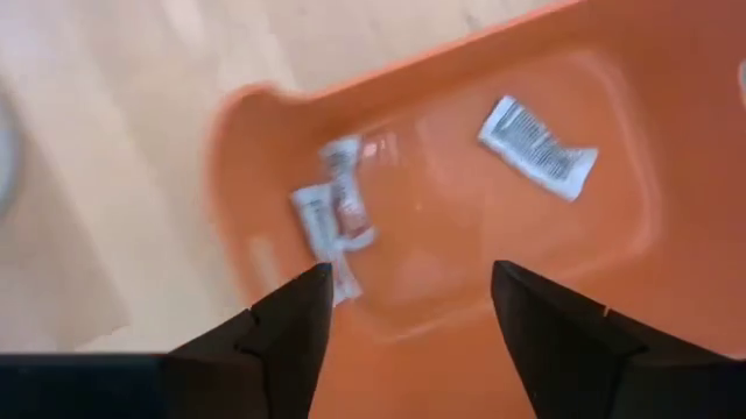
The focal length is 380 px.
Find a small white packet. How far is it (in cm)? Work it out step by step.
Location: (516, 135)
Edges: (488, 117), (585, 177)
Apparent size = sqrt((585 - 488)^2 + (177 - 117)^2) = 114 px
True size ≈ 5.9 cm
Depth = focal length * true size / apparent size = 380 * 5.9 / 114 = 19.7 cm
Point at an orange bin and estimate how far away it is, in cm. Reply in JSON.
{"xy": [618, 65], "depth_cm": 18.4}
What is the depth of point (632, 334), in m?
0.06
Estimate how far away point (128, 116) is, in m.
0.20
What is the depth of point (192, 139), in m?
0.20
